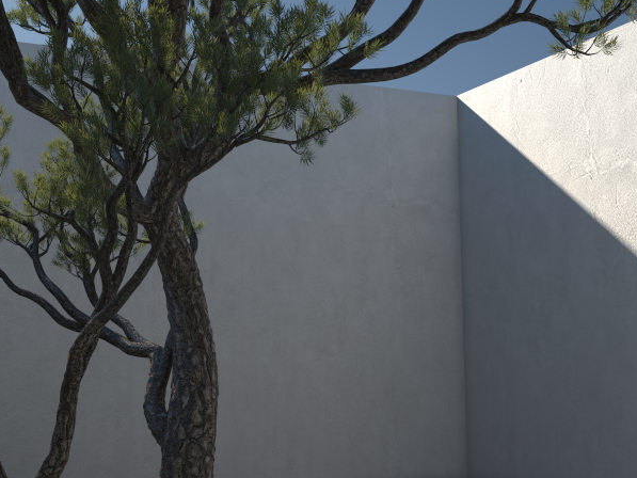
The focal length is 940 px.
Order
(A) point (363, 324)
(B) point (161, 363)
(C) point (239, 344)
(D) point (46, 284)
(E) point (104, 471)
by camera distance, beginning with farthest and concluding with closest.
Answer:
(A) point (363, 324), (C) point (239, 344), (E) point (104, 471), (D) point (46, 284), (B) point (161, 363)

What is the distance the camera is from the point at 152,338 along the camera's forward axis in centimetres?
569

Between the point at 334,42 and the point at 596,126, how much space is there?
397 cm

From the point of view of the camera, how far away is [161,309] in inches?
226

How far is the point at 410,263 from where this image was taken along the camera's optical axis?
21.8ft

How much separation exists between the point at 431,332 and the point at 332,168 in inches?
53.3

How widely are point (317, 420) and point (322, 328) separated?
0.61 metres

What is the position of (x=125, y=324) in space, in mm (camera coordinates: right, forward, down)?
(-634, 3063, 282)

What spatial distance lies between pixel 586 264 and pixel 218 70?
409 centimetres

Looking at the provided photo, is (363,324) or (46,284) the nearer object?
(46,284)

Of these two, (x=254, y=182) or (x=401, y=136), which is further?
(x=401, y=136)

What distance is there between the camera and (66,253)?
334 cm

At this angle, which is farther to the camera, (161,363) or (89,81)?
(89,81)

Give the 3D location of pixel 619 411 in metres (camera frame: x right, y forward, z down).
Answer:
(1.72, 5.45, 0.99)

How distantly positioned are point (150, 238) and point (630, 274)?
3486 mm

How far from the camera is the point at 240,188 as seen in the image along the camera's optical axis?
6.10 meters

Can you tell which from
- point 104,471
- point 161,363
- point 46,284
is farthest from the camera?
point 104,471

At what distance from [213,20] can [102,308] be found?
0.73 meters

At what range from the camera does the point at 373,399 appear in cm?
637

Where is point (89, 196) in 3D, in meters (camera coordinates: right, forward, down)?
(-0.59, 2.43, -0.11)

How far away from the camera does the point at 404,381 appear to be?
650 centimetres

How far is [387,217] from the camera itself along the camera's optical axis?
6594mm

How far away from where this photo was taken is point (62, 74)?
216 centimetres
